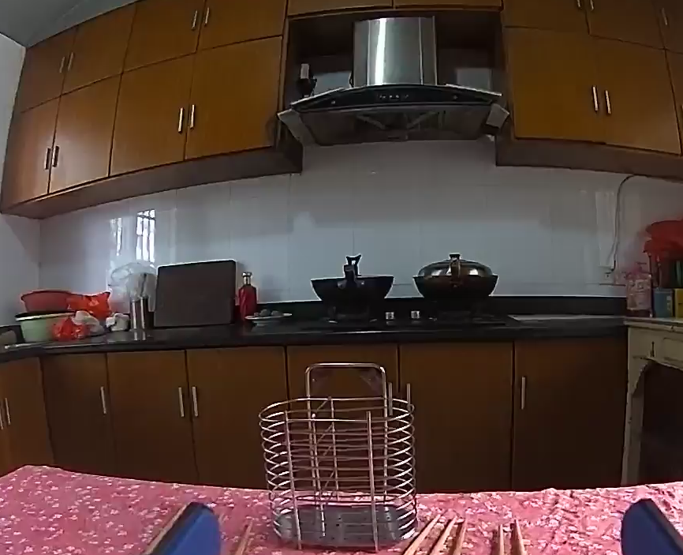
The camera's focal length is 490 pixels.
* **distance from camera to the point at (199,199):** 231.9 centimeters
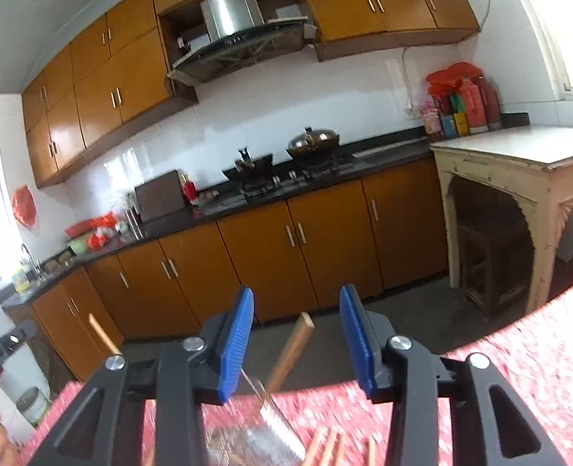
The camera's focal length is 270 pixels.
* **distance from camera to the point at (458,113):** 138.1 centimeters
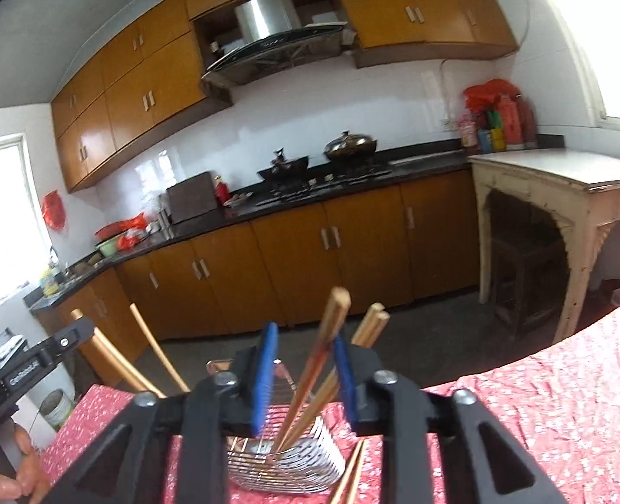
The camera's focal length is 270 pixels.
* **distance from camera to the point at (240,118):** 165.2 centimeters
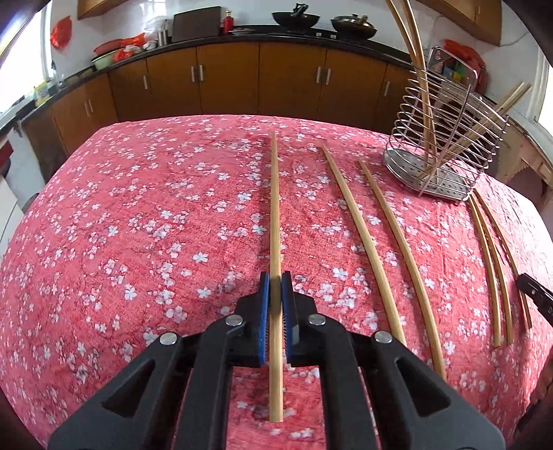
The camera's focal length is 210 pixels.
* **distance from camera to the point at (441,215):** 18.2 centimeters
